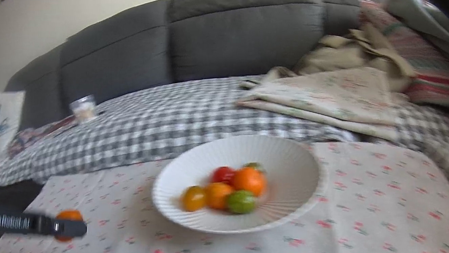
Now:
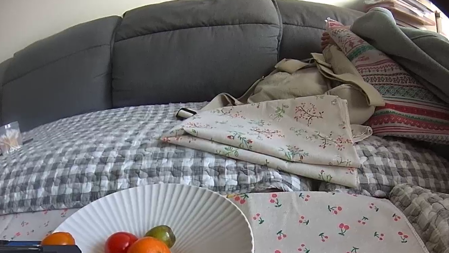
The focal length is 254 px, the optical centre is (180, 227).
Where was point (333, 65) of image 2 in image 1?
[372, 41]
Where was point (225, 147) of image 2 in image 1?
[290, 108]
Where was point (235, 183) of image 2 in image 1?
[300, 135]
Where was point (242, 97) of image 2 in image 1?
[294, 70]
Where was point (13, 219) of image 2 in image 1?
[106, 173]
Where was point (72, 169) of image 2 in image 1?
[162, 128]
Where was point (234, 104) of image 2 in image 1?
[289, 75]
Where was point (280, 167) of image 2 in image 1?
[335, 124]
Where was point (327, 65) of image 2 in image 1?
[367, 41]
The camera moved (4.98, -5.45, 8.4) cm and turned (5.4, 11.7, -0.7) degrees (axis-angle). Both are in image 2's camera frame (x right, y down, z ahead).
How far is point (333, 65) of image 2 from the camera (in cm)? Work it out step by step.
Same point in image 1: (372, 41)
Lens distortion: too large to triangulate
Depth by eye ≈ 44.6 cm
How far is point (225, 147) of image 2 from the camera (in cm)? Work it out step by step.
Same point in image 1: (290, 108)
Lens distortion: too large to triangulate
Depth by eye ≈ 35.0 cm
